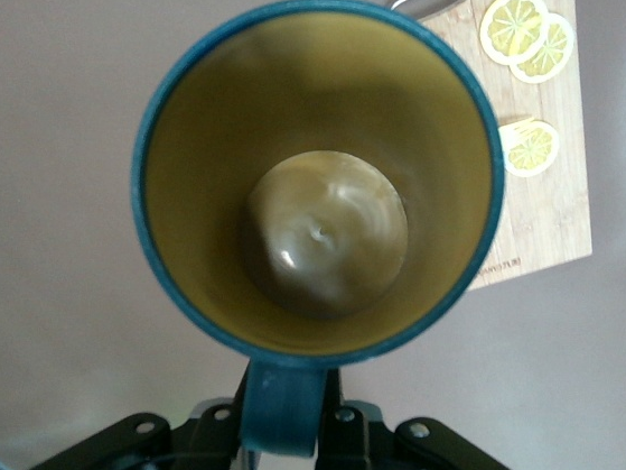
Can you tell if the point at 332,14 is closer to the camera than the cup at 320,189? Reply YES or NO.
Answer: YES
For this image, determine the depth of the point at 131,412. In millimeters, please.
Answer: I'd say 707 millimeters.
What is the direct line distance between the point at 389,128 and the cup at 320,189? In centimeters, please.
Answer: Just about 5.4 centimeters.
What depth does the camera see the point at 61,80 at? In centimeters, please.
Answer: Estimated at 42.5 centimeters.
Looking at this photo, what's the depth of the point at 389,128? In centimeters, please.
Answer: 14.2 centimeters from the camera.
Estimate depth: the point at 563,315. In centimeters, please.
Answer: It's 58.7 centimeters away.
